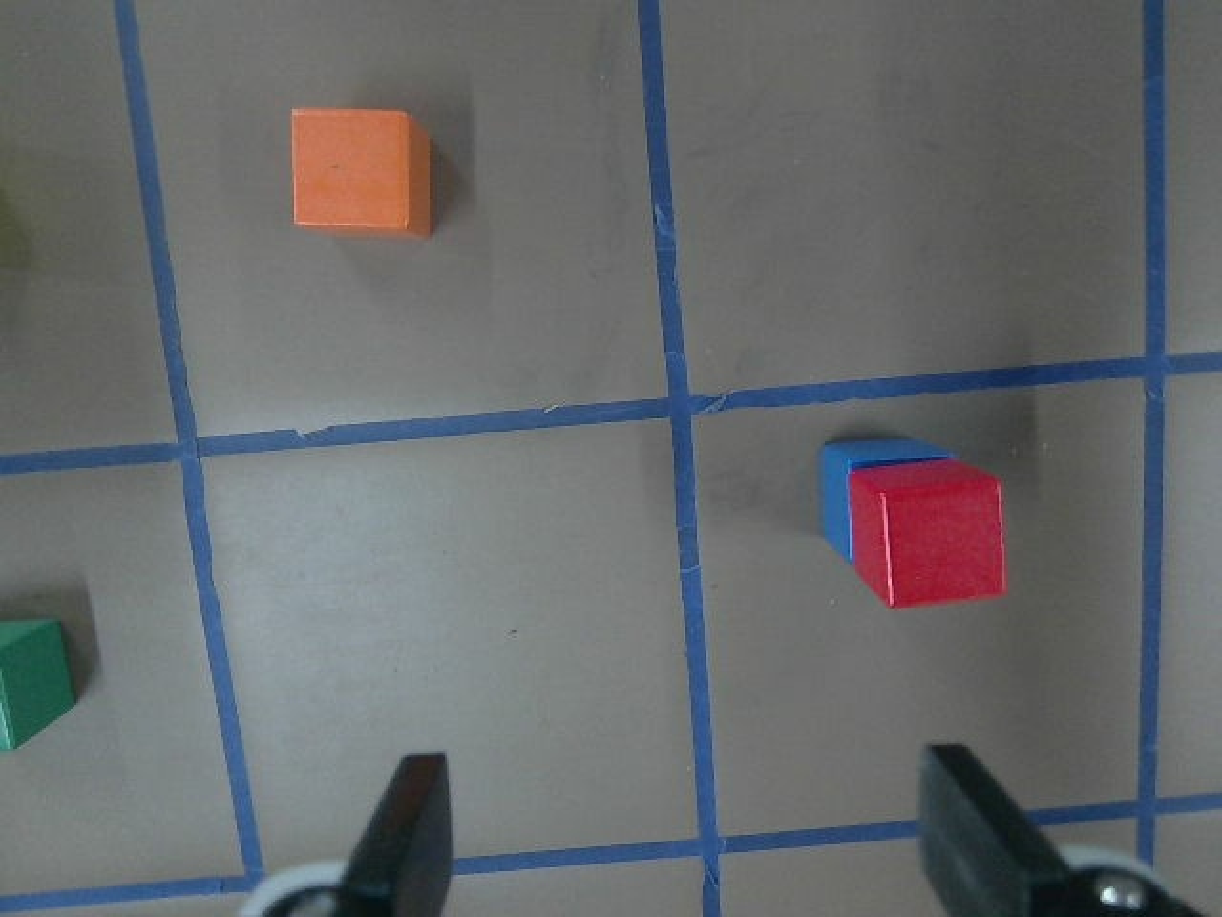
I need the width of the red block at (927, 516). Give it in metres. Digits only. 0.059
